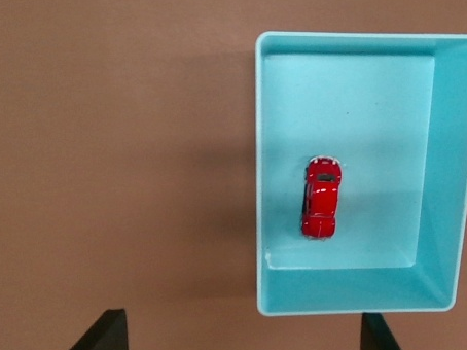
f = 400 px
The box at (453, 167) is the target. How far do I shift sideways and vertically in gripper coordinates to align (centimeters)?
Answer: Right 22.6 cm, up 3.6 cm.
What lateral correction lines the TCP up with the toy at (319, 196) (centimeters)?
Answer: Right 7.0 cm.
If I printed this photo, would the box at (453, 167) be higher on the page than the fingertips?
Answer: Yes.
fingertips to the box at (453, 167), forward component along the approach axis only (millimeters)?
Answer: 312 mm.
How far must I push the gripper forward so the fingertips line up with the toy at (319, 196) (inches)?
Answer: 13.2 in.
